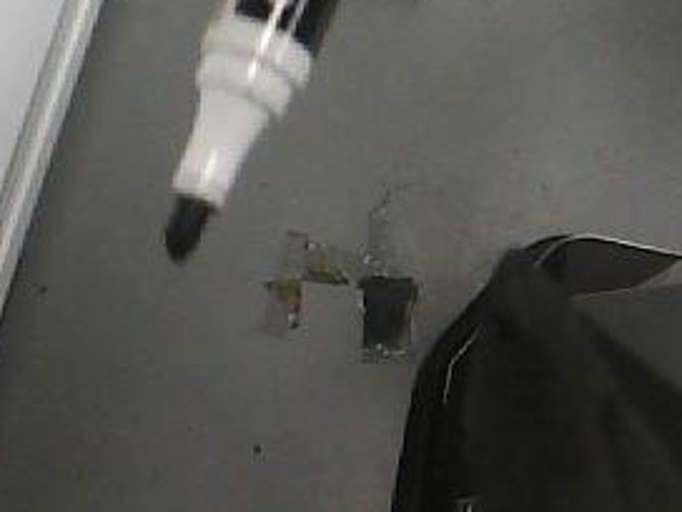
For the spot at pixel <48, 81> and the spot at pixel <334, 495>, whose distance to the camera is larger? the spot at pixel <334, 495>
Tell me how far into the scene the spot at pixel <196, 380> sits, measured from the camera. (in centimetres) 110.9 cm
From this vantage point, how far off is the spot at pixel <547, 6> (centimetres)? 122.9 cm
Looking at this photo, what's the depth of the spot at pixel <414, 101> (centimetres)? 119.0 cm
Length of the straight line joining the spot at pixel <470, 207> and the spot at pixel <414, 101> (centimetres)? 11.6 cm
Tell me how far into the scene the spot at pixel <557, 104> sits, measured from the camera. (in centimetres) 120.0 cm
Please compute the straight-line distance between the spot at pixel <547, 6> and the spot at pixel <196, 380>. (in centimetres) 50.3 cm
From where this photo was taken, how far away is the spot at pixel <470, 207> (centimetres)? 116.4 cm
